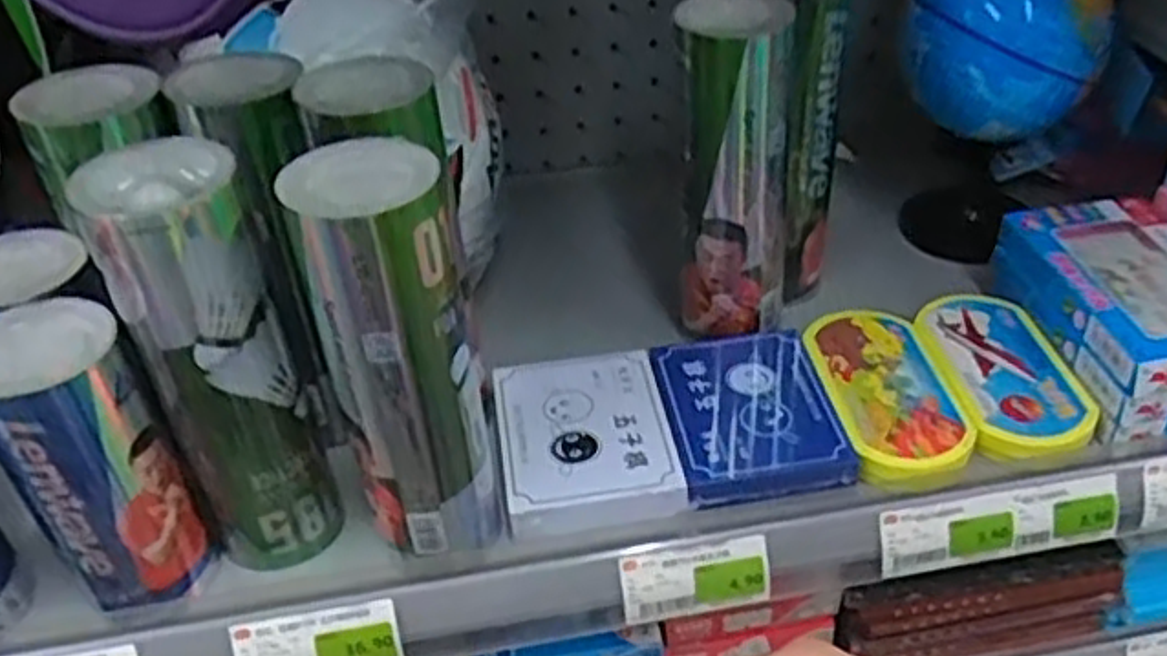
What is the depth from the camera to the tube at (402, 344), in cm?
48.8
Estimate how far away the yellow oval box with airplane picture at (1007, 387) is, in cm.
64.2
